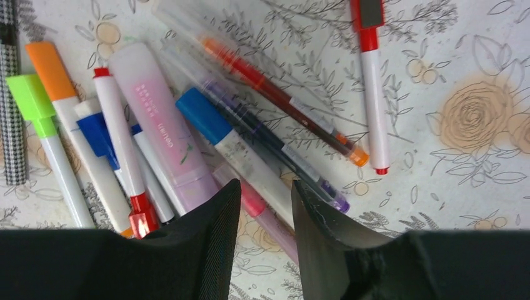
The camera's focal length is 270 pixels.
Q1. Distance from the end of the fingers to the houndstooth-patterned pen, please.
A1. 15.5 centimeters

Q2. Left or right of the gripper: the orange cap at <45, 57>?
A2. left

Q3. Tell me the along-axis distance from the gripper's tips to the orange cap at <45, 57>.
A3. 5.0 centimeters

